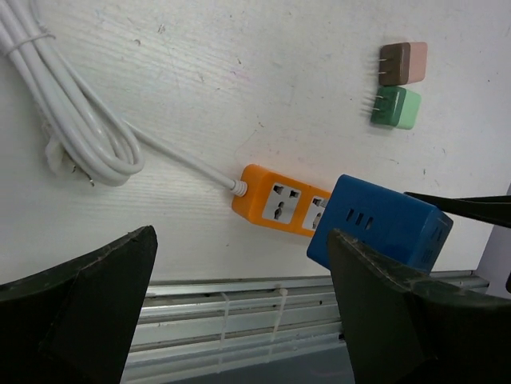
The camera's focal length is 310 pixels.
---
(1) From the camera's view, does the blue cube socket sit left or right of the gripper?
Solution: right
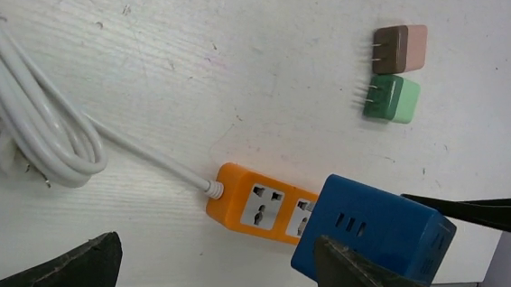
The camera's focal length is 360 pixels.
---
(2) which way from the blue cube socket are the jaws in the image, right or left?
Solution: left
